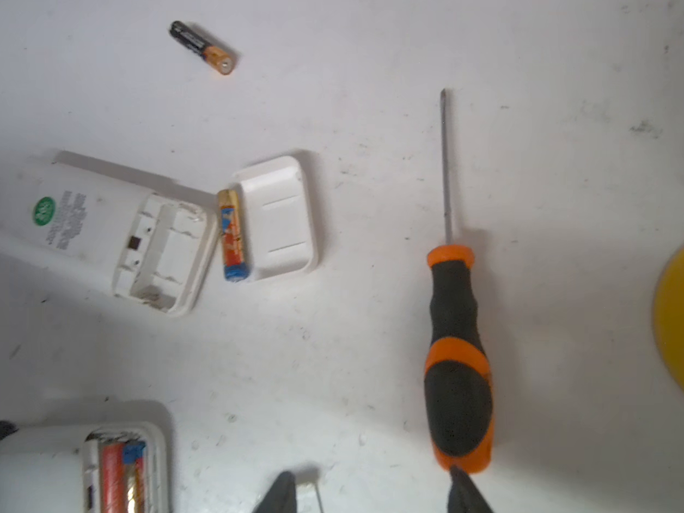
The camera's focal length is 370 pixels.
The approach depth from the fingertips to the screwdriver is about 3.4 centimeters.
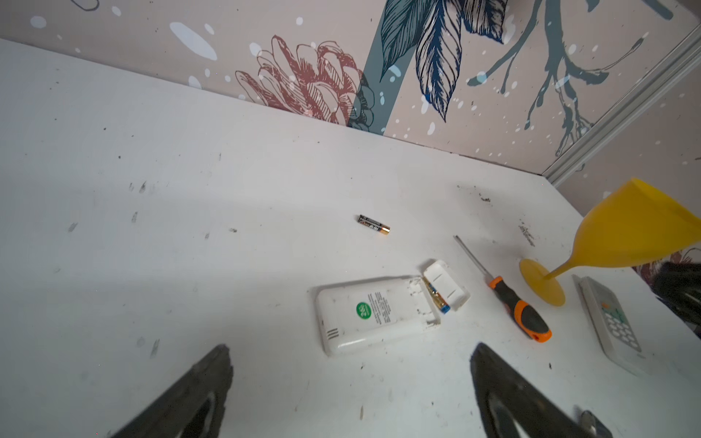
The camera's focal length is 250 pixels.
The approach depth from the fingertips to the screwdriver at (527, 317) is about 14.8 centimeters.
